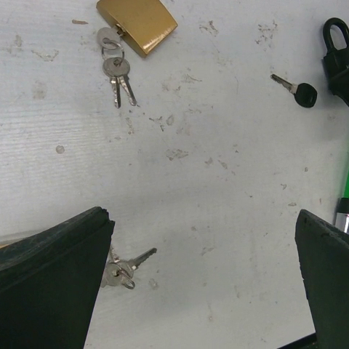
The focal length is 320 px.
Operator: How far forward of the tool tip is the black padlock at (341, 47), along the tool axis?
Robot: The along-axis distance from the fingertips to the black padlock at (341, 47) works out to 29.7 centimetres.
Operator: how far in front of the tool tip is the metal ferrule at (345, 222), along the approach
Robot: The forward offset of the metal ferrule at (345, 222) from the gripper's fingertips along the gripper's pointing direction is 11.6 centimetres.
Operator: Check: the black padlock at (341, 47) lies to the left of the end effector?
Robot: no
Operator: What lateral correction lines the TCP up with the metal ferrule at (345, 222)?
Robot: Measured left/right from the fingertips, the metal ferrule at (345, 222) sits 16.3 centimetres to the right.
